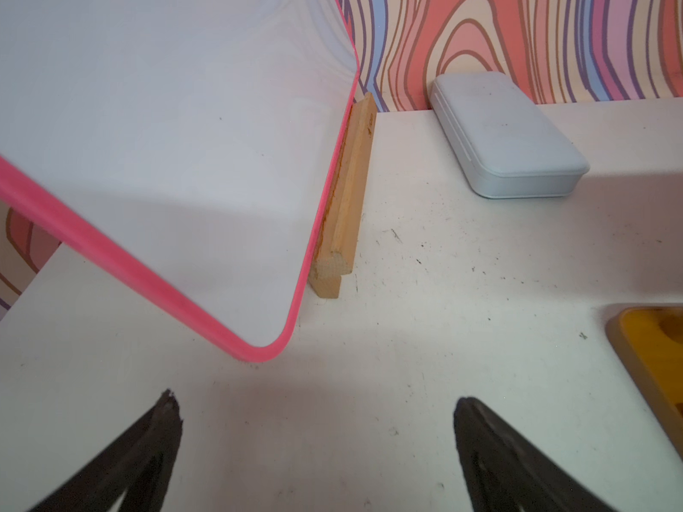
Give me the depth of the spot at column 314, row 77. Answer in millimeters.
about 212 mm
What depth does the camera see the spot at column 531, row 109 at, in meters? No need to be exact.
about 0.31 m
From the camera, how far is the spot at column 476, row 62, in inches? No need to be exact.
about 15 in
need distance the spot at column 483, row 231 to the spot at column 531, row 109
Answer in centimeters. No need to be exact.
about 16 cm
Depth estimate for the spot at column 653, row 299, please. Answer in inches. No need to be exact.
about 8 in
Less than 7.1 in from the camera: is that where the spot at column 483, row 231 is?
no
